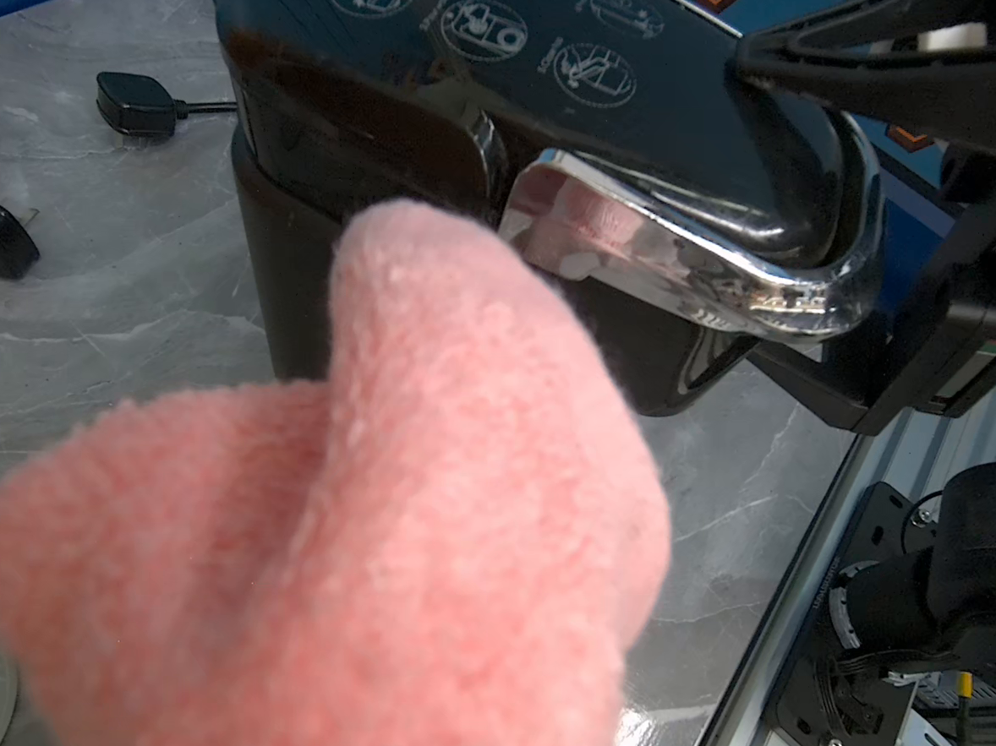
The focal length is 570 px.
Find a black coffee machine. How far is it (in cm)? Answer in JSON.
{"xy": [490, 81], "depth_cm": 15.0}
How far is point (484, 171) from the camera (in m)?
0.153
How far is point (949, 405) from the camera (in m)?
0.197
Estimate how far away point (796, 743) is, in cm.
32.9
